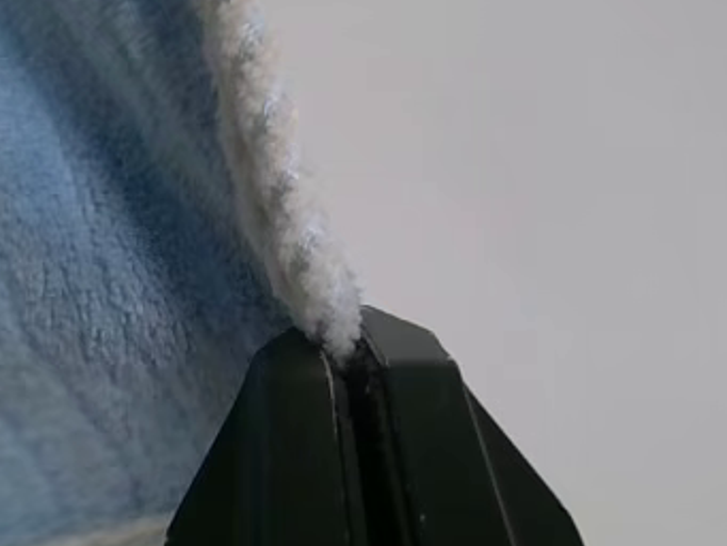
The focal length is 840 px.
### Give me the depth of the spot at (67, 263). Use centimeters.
It's about 10.5 centimeters away.

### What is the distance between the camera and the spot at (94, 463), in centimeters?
Its depth is about 10.9 centimeters.

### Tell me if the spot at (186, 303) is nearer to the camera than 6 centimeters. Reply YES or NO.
NO

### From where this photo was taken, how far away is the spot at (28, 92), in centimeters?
About 10.4 centimeters.

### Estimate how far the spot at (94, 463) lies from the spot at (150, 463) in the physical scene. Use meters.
My estimate is 0.008 meters.

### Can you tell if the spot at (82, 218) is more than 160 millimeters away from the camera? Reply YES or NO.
NO

